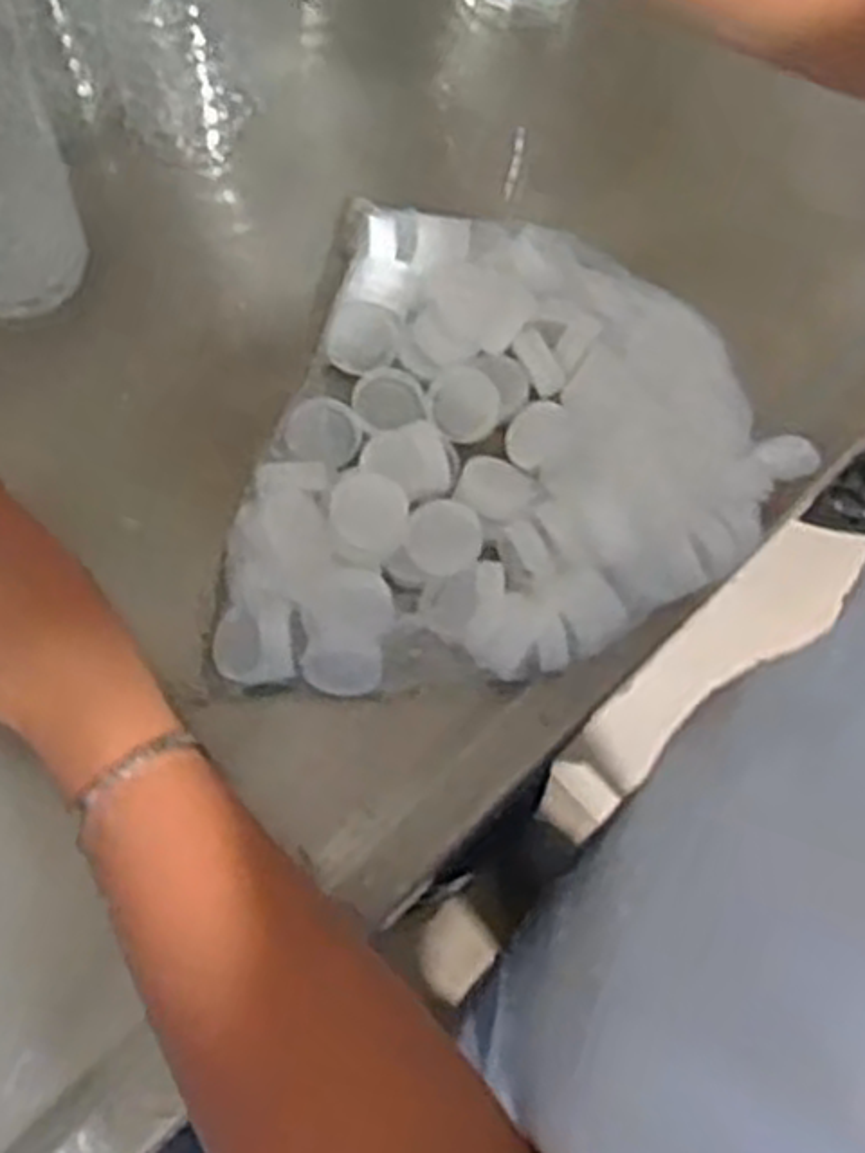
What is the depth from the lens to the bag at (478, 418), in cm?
53.1
